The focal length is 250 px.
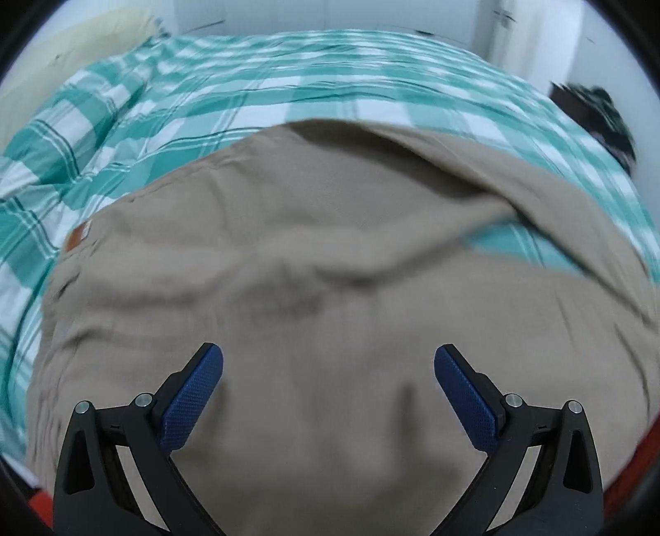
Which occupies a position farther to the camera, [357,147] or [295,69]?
[295,69]

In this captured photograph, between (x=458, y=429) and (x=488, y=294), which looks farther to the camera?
(x=488, y=294)

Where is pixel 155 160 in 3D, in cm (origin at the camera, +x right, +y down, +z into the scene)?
(-23.3, -15.3, 26.6)

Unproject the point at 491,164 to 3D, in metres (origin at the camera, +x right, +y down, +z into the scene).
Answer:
(0.162, -0.107, 0.197)

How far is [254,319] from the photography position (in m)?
0.153

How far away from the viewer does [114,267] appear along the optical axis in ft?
0.503

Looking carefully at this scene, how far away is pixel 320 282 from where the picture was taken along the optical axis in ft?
0.520

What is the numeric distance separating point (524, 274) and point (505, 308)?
42mm

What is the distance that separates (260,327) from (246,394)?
0.043m

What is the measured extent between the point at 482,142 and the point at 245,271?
1.120ft

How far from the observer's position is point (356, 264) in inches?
6.19

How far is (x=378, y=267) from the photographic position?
0.158 metres

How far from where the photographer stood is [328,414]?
12.5cm

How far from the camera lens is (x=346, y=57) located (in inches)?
19.53

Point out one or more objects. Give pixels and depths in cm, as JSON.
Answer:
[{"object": "green-and-white checked bed cover", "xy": [330, 98], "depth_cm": 32.2}, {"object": "tan pants", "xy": [309, 256], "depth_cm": 15.9}]

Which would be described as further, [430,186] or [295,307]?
[430,186]

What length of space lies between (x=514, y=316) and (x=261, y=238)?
0.202 m

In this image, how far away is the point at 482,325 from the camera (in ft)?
0.475
